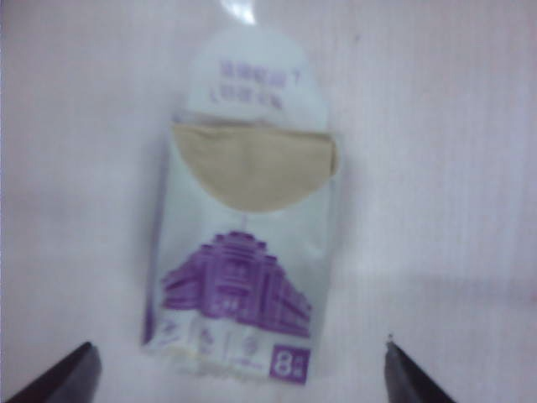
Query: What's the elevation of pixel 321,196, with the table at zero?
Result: approximately 1.1 in
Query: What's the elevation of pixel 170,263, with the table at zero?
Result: approximately 1.0 in
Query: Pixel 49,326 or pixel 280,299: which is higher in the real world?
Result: pixel 280,299
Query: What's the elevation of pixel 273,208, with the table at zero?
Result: approximately 1.1 in
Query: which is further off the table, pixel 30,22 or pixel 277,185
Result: pixel 277,185
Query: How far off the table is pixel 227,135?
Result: approximately 1.0 in
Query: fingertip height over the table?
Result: approximately 1.6 in
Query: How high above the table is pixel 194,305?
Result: approximately 1.1 in
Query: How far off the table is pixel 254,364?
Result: approximately 1.1 in
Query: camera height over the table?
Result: approximately 5.3 in
